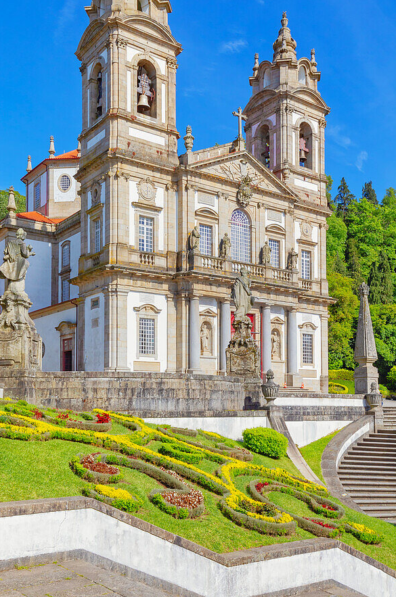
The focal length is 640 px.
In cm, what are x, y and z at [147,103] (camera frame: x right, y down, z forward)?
(-270, -1036, 3378)

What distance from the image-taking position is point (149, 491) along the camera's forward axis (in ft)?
32.0

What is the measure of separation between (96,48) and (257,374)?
73.0 ft

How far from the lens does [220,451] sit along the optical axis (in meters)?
14.6

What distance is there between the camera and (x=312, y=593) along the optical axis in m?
8.40

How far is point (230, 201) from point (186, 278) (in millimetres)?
5870

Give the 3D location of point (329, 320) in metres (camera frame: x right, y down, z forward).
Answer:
(10.85, 1.84, 52.89)

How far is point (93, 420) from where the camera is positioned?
551 inches

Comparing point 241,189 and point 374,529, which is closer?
point 374,529

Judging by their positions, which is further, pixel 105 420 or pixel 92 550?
pixel 105 420

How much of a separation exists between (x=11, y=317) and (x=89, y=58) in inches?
941

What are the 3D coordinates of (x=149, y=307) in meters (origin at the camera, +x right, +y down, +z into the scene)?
(-2.43, 0.44, 32.60)

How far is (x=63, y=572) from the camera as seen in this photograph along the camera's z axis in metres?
7.07

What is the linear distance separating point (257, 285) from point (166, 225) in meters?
6.22

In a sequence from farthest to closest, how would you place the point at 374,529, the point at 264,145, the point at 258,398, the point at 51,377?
the point at 264,145
the point at 258,398
the point at 51,377
the point at 374,529

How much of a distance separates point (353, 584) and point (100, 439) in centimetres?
489

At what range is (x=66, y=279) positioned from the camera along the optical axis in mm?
38885

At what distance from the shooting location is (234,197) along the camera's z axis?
119 ft

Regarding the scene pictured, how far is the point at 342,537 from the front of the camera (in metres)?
10.7

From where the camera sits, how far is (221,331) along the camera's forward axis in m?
34.3

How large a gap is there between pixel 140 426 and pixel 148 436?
34.5 inches

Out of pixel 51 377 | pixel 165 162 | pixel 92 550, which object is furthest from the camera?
pixel 165 162

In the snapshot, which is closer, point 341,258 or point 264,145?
point 264,145
